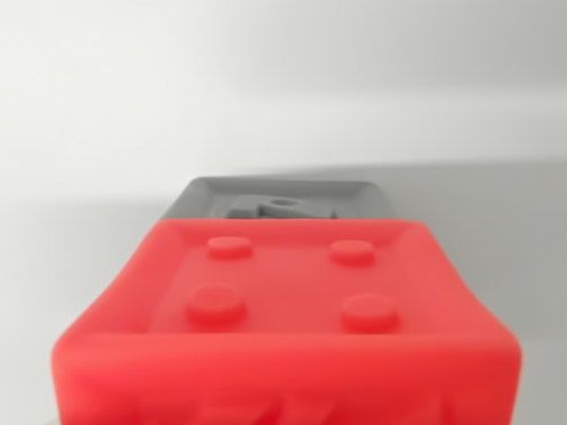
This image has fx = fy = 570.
**What depth does the camera see point 170,118 at?**
About 0.164 m.

**Distance, point 207,369 to point 326,238?**
About 0.040 m.

**Where along the depth axis is point 326,238, counting from the camera?**
About 0.100 m.

**how far away is point 256,311 from point 170,118**
About 0.101 m.

**Tell me the distance between the camera and point 373,275.**
About 0.087 m.

